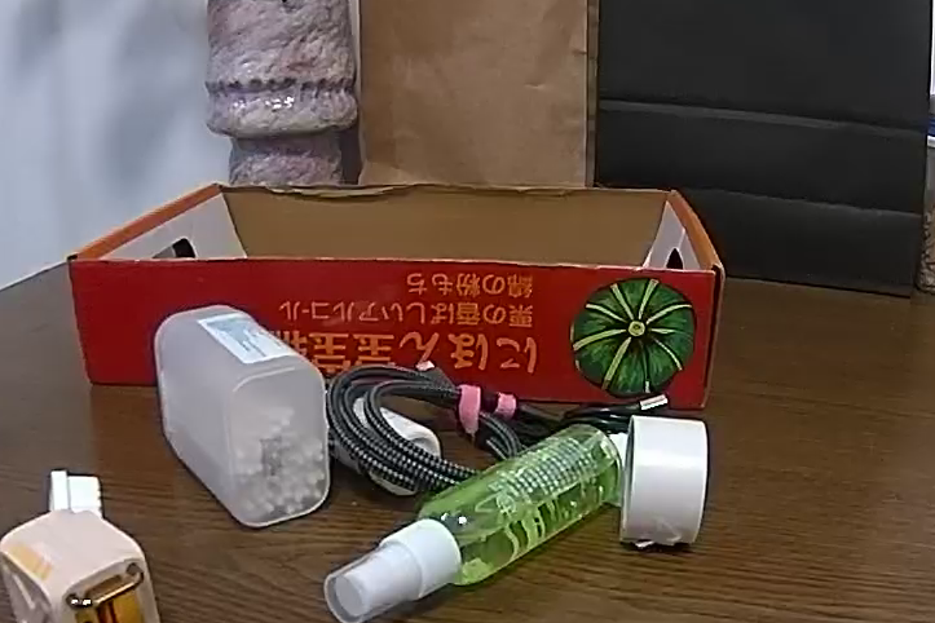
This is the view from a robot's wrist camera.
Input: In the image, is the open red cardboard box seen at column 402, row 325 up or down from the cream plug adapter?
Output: up
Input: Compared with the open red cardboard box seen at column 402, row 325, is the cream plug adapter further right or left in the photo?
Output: left
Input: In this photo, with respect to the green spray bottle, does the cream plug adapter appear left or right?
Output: left
